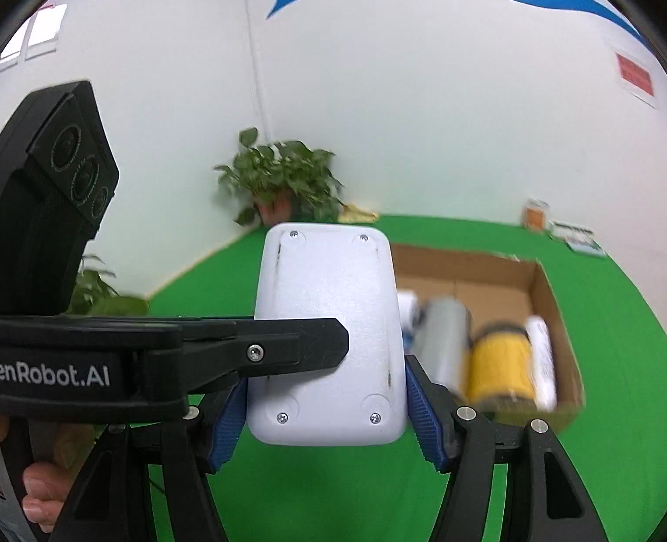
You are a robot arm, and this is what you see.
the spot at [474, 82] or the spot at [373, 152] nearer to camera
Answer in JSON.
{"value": "spot at [474, 82]"}

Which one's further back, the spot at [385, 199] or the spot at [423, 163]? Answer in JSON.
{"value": "spot at [385, 199]"}

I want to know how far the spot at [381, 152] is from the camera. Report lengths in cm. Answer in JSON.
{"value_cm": 87.7}

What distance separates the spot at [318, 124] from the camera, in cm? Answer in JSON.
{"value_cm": 92.3}

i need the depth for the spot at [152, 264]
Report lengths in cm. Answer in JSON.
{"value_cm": 72.3}

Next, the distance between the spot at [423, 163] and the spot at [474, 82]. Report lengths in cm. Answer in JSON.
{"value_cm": 35.0}

